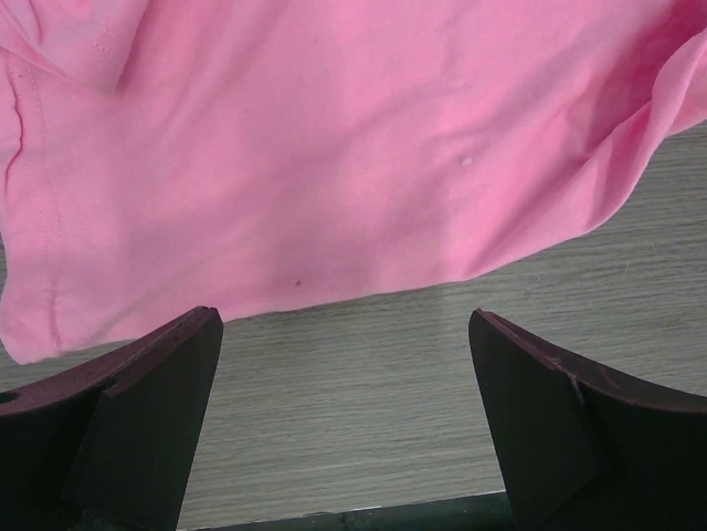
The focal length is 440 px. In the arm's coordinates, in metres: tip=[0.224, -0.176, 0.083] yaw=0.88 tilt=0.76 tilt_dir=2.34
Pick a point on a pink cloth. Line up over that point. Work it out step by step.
Pink cloth: pixel (244, 159)
Spot straight below the gripper: (332, 289)
Gap right in the image: about -0.040 m
Gap up in the image: about 0.062 m
Image right, in the arm's axes = (cos(yaw), sin(yaw)) = (cos(0.88), sin(0.88)) = (0.637, 0.771)
Image up, in the arm's axes = (-sin(yaw), cos(yaw)) = (-0.771, 0.637)
Move = gap right * image right + gap up * image up = -0.040 * (0.637, 0.771) + 0.062 * (-0.771, 0.637) = (-0.073, 0.009) m
Target = tip + move = (0.224, -0.176) + (-0.073, 0.009) = (0.151, -0.167) m
Length of the move = sqrt((-0.073)^2 + 0.009^2) = 0.074 m
Already lined up (within 0.02 m)? 0.074 >= 0.02, so no
